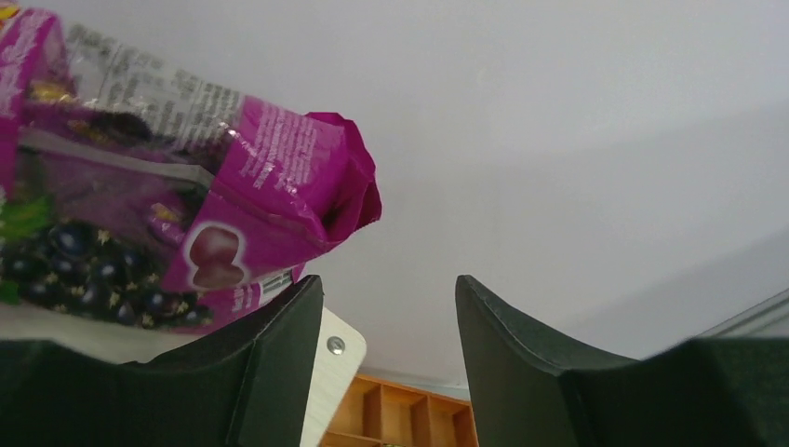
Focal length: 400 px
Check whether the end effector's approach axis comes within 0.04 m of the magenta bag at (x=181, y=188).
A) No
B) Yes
A)
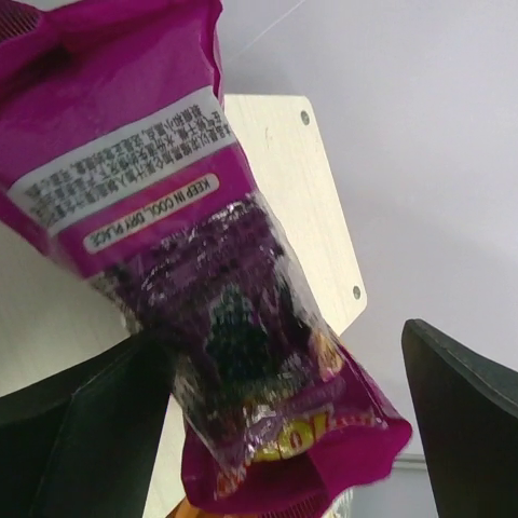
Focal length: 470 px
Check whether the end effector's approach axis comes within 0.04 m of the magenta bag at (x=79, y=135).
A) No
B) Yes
A)
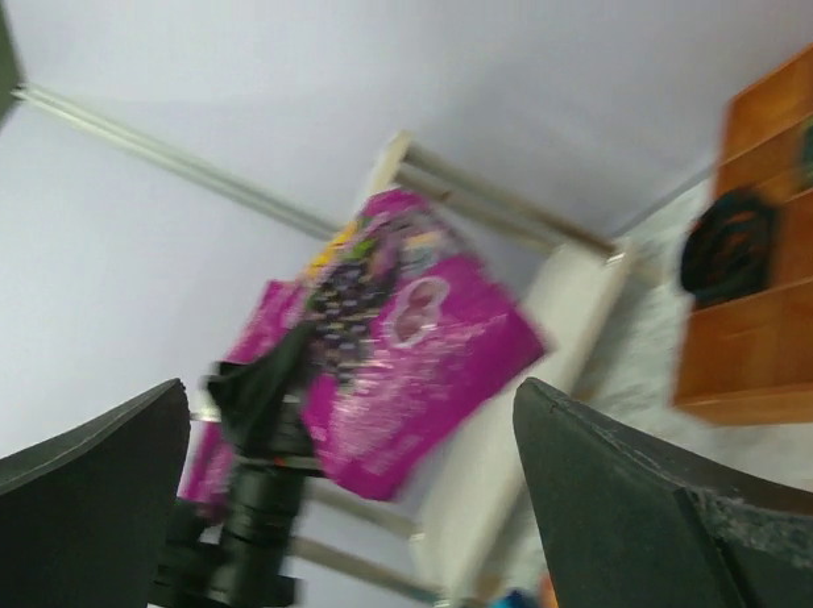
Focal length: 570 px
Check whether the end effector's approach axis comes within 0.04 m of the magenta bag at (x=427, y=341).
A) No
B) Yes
A)
